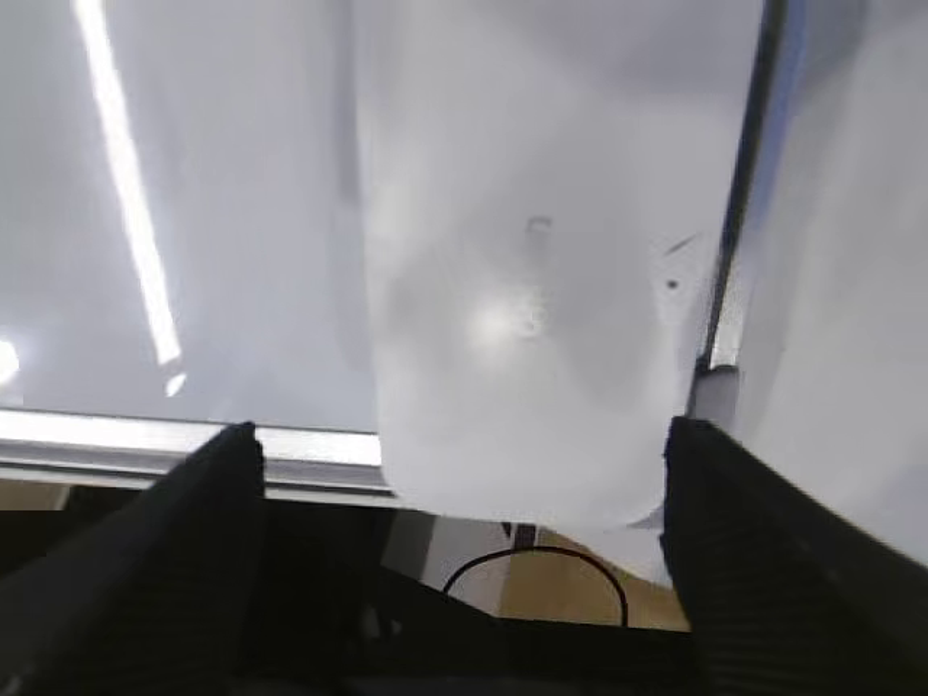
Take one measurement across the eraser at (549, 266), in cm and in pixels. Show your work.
True size: about 6.0 cm
Opposite edges: (364, 266), (712, 266)
Size in the image = 712 - 364 = 348 px
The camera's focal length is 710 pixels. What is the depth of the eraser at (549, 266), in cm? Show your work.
Depth = focal length * true size / size in the image = 710 * 6.0 / 348 = 12.2 cm
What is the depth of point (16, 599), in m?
0.07
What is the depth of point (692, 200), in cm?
11.4
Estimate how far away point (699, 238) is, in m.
0.12
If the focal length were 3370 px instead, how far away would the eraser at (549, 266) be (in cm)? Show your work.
Depth = focal length * true size / size in the image = 3370 * 6.0 / 348 = 58.1 cm
